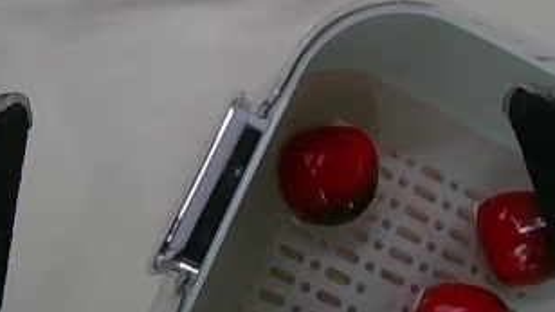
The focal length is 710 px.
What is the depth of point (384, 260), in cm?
24.2
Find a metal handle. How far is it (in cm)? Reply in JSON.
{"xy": [195, 226], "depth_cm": 17.7}
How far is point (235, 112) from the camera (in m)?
0.19
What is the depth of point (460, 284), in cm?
23.3
